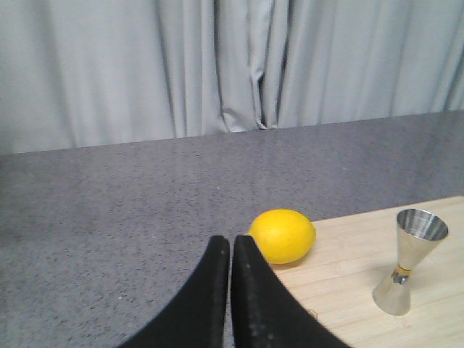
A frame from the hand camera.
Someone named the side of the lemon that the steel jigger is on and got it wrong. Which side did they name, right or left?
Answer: left
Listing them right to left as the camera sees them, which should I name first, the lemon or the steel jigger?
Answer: the steel jigger
